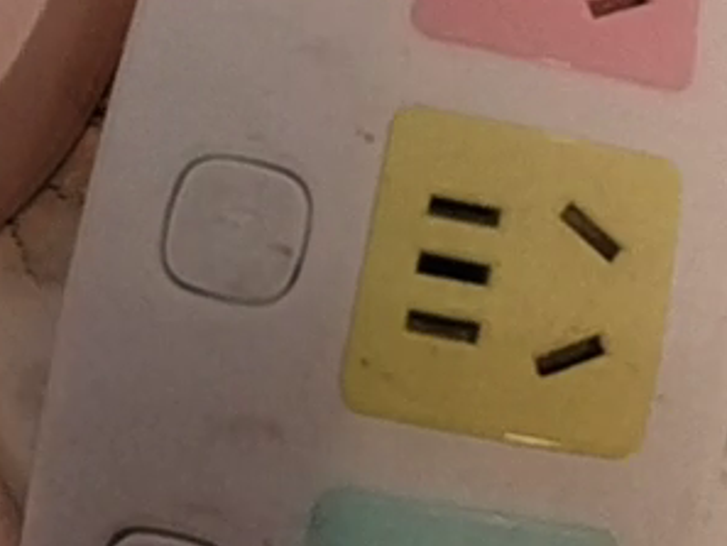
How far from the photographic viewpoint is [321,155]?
8.9cm

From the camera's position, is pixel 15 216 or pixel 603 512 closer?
pixel 603 512

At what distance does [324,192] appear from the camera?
3.49 inches

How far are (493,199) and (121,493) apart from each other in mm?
52

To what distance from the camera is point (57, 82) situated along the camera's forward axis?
103 mm

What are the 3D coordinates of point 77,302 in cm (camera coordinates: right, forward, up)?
(-3.2, 8.8, -0.3)

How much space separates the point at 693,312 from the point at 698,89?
0.086ft

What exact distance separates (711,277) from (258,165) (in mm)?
52

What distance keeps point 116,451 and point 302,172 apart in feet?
0.120

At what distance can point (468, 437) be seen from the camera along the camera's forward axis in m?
0.086

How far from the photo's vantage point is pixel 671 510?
0.281 ft

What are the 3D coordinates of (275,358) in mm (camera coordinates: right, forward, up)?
(-9, 87, -9)

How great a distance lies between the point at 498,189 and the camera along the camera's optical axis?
3.50 inches

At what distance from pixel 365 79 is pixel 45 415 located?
0.052m

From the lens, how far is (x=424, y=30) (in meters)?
0.091

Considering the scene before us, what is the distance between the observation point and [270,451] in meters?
0.086

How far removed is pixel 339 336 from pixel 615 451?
3.3 centimetres

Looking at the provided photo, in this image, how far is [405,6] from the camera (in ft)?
0.298

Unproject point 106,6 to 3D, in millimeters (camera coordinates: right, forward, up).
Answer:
(-36, 108, 38)

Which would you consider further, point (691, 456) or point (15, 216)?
point (15, 216)

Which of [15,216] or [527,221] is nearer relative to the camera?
[527,221]
